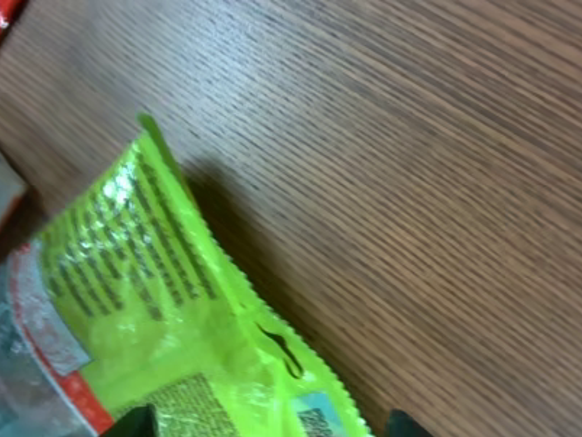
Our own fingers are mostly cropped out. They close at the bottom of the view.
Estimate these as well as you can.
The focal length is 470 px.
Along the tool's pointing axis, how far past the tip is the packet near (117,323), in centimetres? 5.8 centimetres.
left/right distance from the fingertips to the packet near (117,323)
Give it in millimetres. 49 millimetres left.
